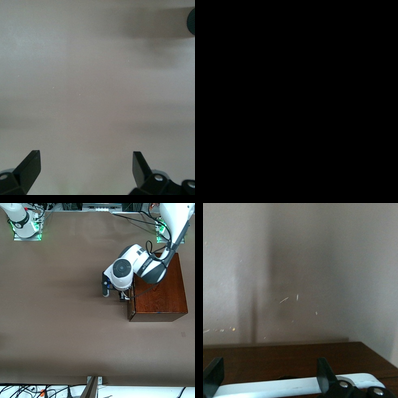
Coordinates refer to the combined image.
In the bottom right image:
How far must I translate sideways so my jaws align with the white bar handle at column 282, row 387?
1.3 cm right
